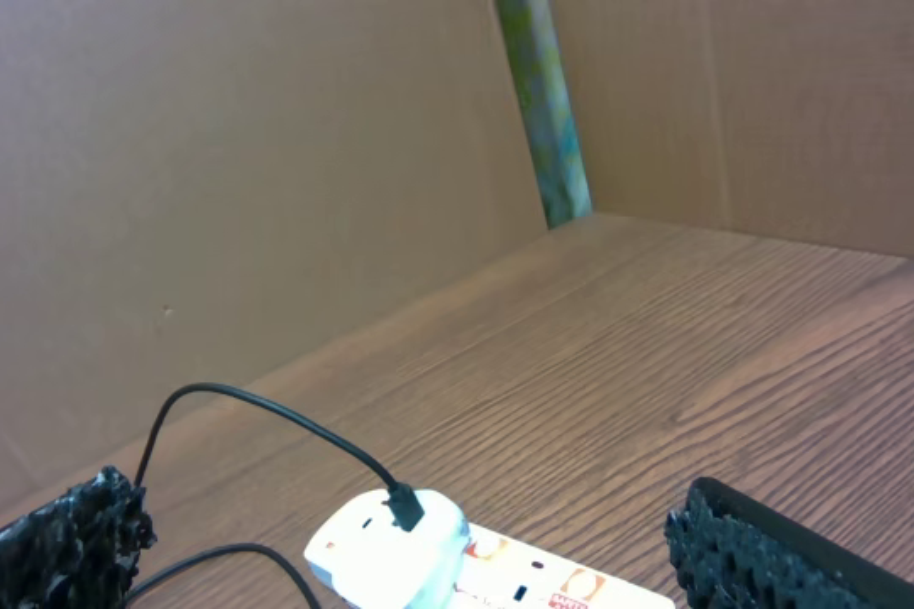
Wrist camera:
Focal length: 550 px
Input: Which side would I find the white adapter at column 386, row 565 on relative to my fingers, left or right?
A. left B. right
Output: A. left
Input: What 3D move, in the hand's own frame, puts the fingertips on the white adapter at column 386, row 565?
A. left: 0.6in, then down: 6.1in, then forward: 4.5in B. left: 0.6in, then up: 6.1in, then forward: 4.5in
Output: A. left: 0.6in, then down: 6.1in, then forward: 4.5in
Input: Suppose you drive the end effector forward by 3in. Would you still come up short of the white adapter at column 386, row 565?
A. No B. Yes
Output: B. Yes
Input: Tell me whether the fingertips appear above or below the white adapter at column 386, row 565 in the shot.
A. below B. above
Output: B. above
